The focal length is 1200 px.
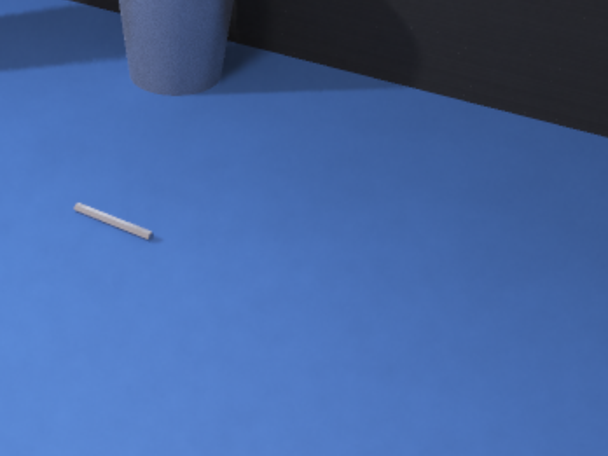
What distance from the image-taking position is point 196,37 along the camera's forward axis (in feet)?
2.536

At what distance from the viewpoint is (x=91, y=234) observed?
2.153ft

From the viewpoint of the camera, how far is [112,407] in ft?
1.780

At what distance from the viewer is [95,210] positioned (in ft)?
2.191
